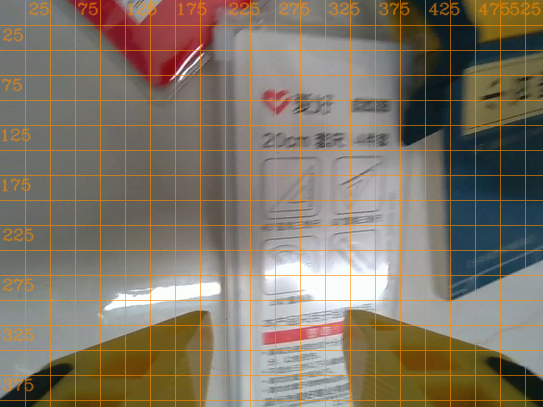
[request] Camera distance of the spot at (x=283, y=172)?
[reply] 0.136 metres.
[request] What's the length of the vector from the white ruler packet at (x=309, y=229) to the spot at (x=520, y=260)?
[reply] 0.133 metres.
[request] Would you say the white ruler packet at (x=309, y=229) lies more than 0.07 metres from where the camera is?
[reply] Yes.
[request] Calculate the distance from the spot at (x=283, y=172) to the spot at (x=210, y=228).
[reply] 0.037 metres.
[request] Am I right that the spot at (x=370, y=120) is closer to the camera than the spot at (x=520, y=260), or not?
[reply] Yes.
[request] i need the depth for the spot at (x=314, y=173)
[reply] 0.140 metres.
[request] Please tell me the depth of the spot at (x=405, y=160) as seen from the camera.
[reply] 0.154 metres.
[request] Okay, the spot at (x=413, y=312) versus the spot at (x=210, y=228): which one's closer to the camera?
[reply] The spot at (x=210, y=228).
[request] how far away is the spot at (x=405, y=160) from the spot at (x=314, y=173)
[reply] 0.046 metres.
